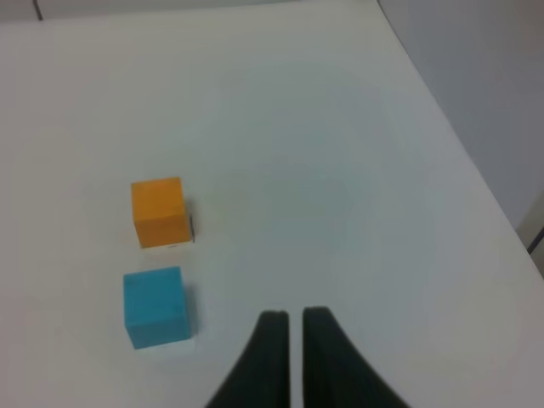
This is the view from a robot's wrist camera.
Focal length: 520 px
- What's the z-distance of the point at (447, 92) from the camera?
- The point at (447, 92) lies at roughly 21.6 in from the camera.
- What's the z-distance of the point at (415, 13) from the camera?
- The point at (415, 13) lies at roughly 23.6 in from the camera.
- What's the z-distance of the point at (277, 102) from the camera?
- The point at (277, 102) lies at roughly 22.4 in from the camera.
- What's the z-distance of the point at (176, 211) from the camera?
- The point at (176, 211) lies at roughly 16.3 in from the camera.
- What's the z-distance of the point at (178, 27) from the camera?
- The point at (178, 27) lies at roughly 25.7 in from the camera.
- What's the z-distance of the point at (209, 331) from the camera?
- The point at (209, 331) lies at roughly 15.5 in from the camera.
